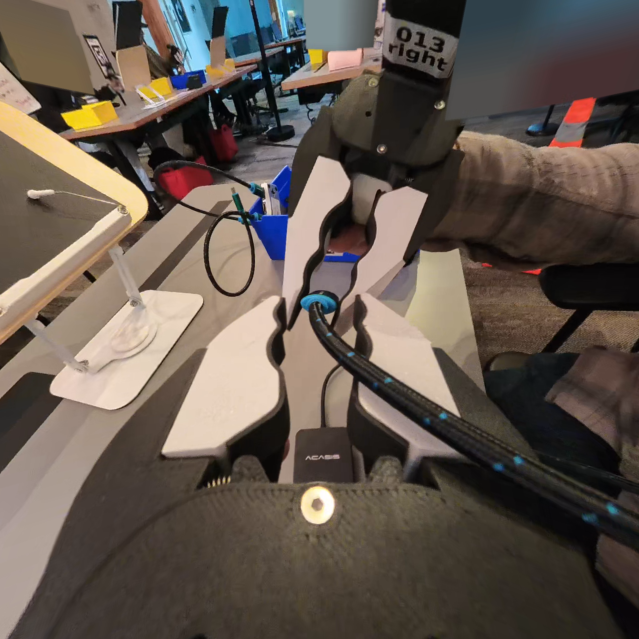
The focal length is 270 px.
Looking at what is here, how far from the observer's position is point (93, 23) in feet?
15.096

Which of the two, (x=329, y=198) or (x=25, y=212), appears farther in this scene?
(x=25, y=212)

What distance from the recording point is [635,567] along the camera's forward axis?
0.215 meters

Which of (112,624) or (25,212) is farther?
(25,212)

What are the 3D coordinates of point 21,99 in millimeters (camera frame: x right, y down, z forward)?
(-1309, -967, 1177)

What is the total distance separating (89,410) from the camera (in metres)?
0.378

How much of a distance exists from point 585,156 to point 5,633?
2.202ft

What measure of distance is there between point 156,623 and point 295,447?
0.269 meters

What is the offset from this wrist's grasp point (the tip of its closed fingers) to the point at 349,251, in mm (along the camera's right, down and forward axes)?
(24, -44, 74)

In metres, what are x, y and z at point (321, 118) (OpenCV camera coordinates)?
(0.001, -0.118, 0.158)

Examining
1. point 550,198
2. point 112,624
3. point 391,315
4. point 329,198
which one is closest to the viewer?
point 112,624

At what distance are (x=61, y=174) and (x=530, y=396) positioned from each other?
0.674 meters

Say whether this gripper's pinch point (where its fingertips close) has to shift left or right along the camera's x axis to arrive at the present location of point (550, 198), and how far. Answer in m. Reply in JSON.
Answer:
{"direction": "right", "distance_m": 0.208}

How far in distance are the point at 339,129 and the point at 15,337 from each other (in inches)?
94.58

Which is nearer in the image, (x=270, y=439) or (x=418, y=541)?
(x=418, y=541)

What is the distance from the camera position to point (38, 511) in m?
0.300

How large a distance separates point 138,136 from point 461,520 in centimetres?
273.6

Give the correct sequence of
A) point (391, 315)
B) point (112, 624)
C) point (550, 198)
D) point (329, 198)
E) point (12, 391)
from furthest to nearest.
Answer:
1. point (12, 391)
2. point (550, 198)
3. point (329, 198)
4. point (391, 315)
5. point (112, 624)

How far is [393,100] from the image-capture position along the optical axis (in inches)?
6.02

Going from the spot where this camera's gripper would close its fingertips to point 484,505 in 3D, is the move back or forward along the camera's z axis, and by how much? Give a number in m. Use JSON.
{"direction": "back", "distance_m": 0.090}

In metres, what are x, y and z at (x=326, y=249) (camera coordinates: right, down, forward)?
(0.005, -0.047, 0.182)

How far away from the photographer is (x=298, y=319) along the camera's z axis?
0.425 m

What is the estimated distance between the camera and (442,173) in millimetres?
151

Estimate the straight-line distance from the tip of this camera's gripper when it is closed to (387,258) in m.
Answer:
0.044

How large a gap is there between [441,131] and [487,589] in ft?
0.611

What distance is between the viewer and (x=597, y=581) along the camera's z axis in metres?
0.239

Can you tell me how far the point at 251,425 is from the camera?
0.219ft
